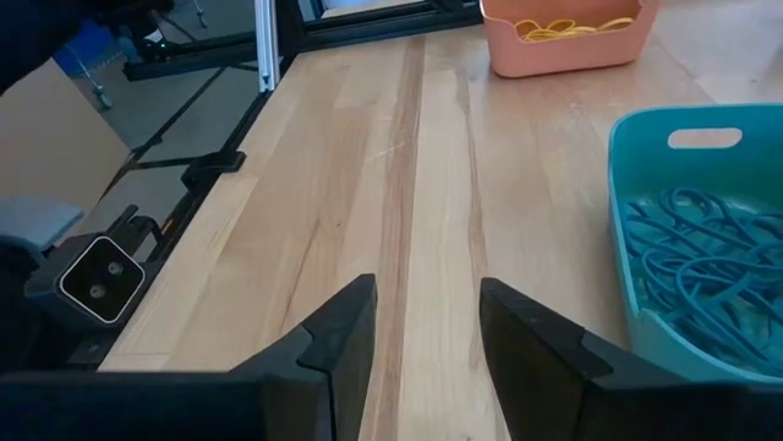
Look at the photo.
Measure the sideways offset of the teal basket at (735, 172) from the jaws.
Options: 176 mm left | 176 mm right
176 mm right
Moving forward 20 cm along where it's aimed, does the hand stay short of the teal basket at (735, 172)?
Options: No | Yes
No
